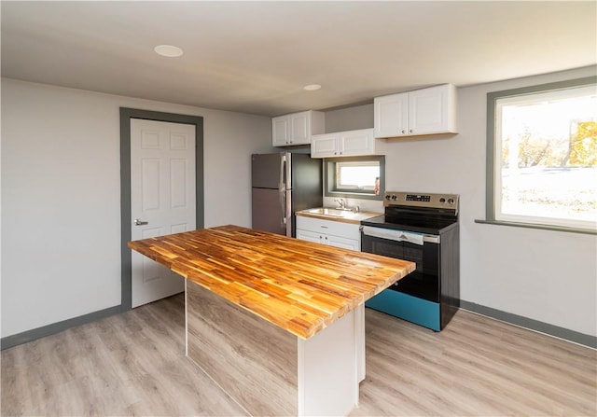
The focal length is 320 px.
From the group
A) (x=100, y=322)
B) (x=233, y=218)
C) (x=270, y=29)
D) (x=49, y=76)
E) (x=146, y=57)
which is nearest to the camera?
(x=270, y=29)

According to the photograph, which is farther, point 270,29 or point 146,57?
point 146,57

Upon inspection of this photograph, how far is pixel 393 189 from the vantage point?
3764 millimetres

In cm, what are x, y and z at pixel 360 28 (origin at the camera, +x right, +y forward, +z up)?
(36, 184, 103)

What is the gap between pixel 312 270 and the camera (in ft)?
5.92

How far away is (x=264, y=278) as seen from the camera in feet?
5.47

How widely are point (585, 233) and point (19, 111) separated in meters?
4.83

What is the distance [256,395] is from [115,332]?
1817 mm

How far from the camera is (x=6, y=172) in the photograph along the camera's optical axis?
270cm

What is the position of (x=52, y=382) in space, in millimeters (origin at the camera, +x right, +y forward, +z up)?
(-1733, 2264, -1223)

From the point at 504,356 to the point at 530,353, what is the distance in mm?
243

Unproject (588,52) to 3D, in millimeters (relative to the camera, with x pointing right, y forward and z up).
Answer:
(2025, 2244, 1089)

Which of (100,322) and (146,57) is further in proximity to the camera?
(100,322)

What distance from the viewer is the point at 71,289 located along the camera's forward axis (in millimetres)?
3084

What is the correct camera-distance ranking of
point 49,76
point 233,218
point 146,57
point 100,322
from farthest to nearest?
point 233,218
point 100,322
point 49,76
point 146,57

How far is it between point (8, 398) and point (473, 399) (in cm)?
300

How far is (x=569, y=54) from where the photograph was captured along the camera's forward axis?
2.28m

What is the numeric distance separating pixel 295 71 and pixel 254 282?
179cm

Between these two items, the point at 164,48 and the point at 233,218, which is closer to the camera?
the point at 164,48

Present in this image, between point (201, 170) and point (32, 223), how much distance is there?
1.74 m

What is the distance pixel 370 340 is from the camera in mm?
2777

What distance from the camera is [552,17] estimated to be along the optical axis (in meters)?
1.74

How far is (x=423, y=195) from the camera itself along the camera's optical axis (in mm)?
3469
